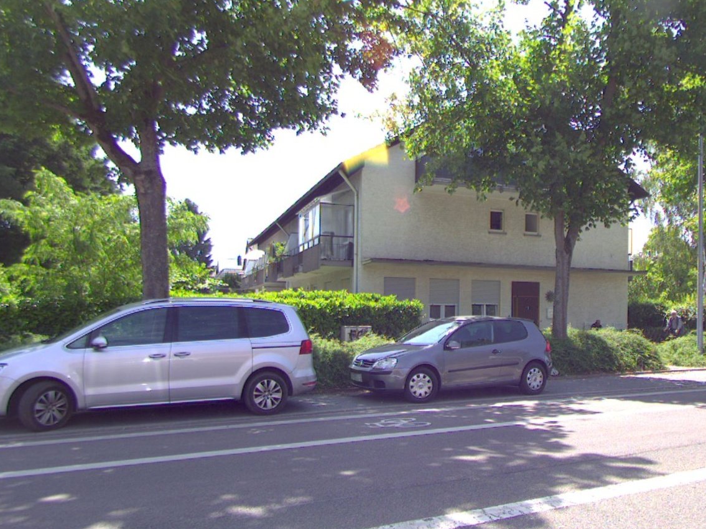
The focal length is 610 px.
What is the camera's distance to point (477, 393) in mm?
11004

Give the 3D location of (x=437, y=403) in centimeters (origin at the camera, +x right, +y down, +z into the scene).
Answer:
(140, 220, 988)

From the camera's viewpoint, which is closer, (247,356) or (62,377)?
(62,377)

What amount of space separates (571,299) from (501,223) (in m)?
4.46

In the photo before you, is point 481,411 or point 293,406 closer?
point 481,411

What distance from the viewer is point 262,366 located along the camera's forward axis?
9.46m

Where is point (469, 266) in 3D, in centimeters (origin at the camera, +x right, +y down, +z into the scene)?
(459, 9, 2360)

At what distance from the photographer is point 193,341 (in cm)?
904

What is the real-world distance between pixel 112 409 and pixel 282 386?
248 cm

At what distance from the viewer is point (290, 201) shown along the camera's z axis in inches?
1248

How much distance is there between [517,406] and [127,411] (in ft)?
19.3

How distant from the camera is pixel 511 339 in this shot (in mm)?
11481

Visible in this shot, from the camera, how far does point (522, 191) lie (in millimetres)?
15687

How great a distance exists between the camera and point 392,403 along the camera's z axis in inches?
401

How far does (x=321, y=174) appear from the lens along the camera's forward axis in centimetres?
2488

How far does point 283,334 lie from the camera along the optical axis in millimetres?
9610

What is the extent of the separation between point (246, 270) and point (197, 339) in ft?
118

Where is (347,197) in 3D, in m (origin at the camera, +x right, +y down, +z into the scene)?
(-0.16, -2.47, 23.92)

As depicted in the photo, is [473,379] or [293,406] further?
[473,379]

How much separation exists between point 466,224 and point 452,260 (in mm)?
2206

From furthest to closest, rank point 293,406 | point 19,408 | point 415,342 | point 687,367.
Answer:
1. point 687,367
2. point 415,342
3. point 293,406
4. point 19,408

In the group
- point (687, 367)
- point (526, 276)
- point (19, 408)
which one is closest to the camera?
point (19, 408)

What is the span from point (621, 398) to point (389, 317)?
8331 mm
